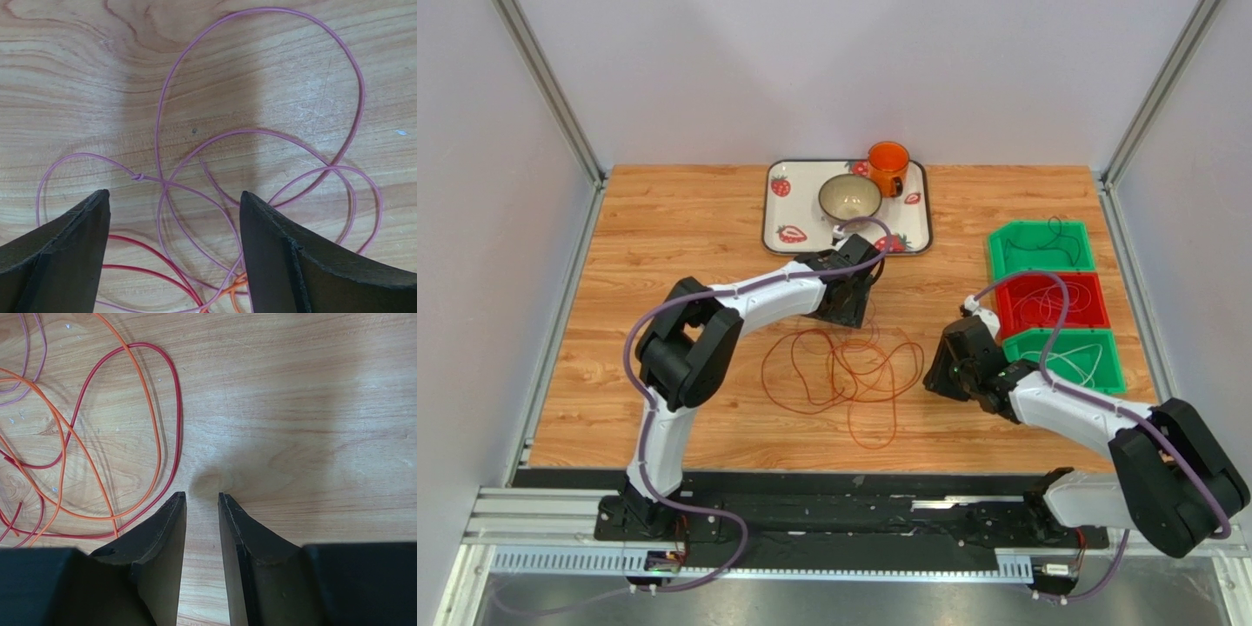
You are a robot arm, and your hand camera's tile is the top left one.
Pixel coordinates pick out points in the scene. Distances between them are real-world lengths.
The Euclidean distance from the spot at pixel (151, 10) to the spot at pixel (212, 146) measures 6.0 cm.
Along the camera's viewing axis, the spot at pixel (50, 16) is 13.0 cm out.
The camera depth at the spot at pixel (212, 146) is 14.9 cm.
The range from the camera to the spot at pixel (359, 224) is 16.3 cm.
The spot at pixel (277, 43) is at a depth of 13.5 cm.
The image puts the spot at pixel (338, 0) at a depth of 12.9 cm.
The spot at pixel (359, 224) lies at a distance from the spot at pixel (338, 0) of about 9.6 cm.
